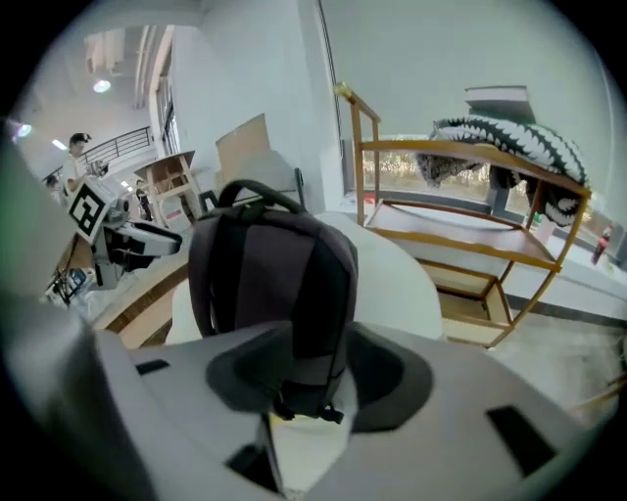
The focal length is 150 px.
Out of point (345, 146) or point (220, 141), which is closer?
point (345, 146)

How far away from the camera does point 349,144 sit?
2.458 ft

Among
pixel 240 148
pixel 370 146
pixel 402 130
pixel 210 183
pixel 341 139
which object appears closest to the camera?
pixel 370 146

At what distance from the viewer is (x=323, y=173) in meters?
0.71

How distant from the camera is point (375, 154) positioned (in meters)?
0.48

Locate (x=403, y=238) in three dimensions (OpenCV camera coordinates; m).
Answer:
(0.231, -0.033, 0.363)

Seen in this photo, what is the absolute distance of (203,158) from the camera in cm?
124.3

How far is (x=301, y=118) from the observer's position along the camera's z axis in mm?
581

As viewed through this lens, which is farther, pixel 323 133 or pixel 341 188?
pixel 341 188

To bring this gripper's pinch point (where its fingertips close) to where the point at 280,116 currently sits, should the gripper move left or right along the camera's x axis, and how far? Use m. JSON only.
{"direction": "left", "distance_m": 0.192}

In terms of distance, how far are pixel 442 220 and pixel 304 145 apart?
0.71m

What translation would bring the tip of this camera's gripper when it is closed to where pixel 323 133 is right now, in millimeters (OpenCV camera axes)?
(41, -642, 522)

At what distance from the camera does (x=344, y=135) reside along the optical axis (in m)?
0.71

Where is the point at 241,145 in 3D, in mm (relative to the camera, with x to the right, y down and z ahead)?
(-537, -750, 852)

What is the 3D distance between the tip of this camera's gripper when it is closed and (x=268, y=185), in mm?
903

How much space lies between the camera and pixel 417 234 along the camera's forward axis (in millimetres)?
341

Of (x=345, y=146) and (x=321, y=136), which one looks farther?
(x=345, y=146)

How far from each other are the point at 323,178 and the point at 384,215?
15.48 inches

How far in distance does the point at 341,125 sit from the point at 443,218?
2.369 feet

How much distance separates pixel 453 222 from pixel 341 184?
2.191 ft

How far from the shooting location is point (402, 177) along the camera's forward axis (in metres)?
0.74

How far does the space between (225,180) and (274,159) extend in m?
0.67

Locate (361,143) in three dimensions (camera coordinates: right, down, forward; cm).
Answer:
(10.8, -26.2, 30.7)

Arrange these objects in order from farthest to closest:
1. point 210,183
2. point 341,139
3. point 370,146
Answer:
point 210,183, point 341,139, point 370,146

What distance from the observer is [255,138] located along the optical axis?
0.78m

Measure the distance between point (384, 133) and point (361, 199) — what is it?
0.55 meters
